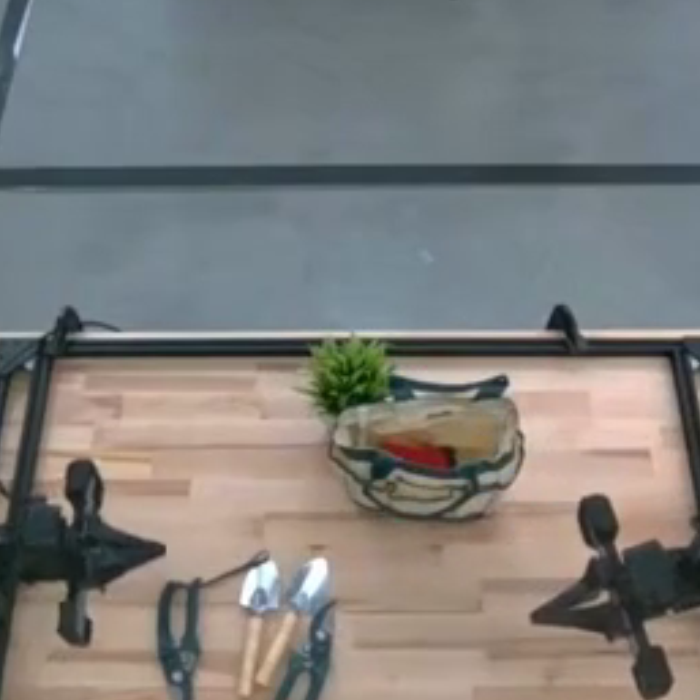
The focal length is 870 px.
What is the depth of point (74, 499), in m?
0.895
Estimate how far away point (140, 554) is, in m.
0.877
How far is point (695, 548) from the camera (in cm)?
78.6
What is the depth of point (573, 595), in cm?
80.1
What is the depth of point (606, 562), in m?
0.798
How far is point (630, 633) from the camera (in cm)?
78.2
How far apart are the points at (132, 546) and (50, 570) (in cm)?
8.2
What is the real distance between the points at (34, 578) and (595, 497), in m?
0.553
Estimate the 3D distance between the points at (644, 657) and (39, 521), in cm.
55.8
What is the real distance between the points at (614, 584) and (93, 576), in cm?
49.6
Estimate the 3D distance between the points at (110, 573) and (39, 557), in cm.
9.5
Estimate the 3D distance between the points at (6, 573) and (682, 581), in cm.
64.0
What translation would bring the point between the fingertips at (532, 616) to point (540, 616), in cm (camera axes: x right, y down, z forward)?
0.6, -0.1, -0.7
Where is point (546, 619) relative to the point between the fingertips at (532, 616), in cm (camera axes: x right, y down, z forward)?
1.0, 0.1, -1.0
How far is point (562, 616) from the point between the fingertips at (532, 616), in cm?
2.8
